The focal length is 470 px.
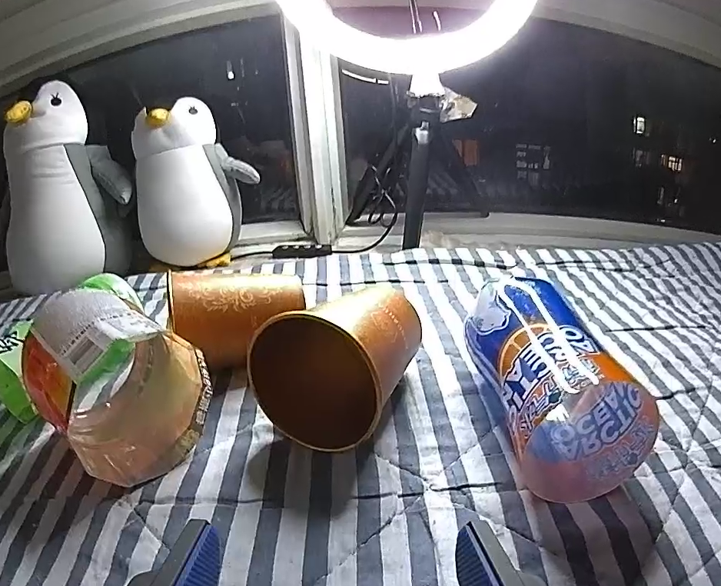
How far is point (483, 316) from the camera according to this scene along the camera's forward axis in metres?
0.25

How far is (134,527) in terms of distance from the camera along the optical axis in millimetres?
179

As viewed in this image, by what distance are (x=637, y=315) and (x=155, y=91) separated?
0.61 metres

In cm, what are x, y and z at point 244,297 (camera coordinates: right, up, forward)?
(-7.0, -0.1, 28.3)

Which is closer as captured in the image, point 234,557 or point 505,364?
point 234,557

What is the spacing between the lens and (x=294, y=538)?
0.574ft

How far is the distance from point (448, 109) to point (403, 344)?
364 mm

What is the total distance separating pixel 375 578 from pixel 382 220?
487mm

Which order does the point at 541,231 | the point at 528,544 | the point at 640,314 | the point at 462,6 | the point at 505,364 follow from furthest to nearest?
the point at 541,231
the point at 462,6
the point at 640,314
the point at 505,364
the point at 528,544

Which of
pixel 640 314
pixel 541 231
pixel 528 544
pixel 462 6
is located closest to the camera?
pixel 528 544

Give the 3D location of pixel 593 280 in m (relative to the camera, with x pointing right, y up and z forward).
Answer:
(0.227, 0.022, 0.427)

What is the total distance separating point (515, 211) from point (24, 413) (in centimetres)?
62.1

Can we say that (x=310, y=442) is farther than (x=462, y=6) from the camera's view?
No

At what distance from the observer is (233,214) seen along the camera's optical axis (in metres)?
0.55

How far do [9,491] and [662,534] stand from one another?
1.117 feet

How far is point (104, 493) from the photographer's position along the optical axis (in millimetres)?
198

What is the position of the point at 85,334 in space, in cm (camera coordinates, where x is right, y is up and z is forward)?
(-12.9, -1.4, 19.8)

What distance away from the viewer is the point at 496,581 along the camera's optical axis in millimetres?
83

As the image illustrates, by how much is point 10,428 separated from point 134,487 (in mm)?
140

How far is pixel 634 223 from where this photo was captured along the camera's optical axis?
25.15 inches

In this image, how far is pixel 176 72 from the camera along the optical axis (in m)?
0.56

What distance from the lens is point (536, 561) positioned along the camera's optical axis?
155 mm

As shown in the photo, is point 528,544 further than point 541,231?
No
